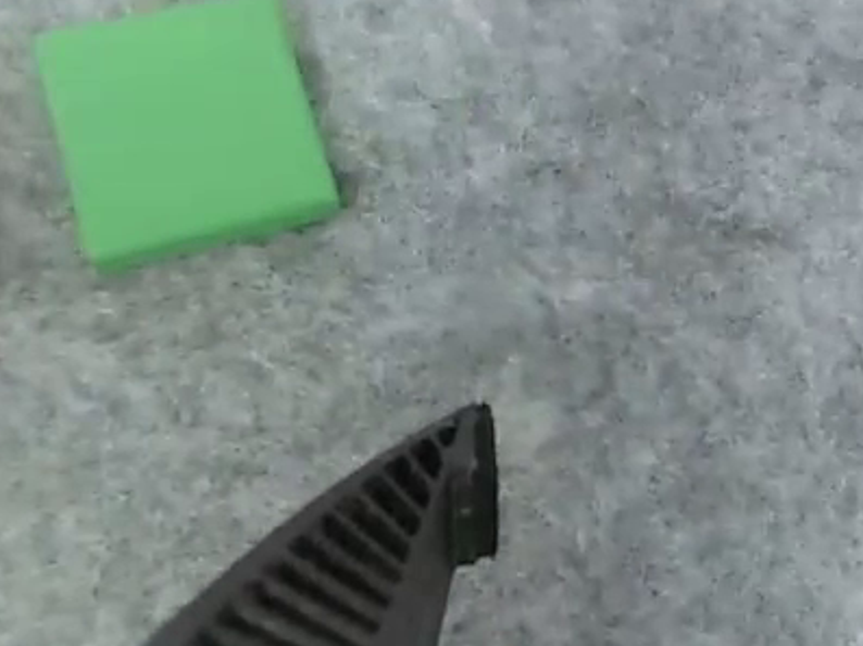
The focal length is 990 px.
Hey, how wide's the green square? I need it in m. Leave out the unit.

0.035

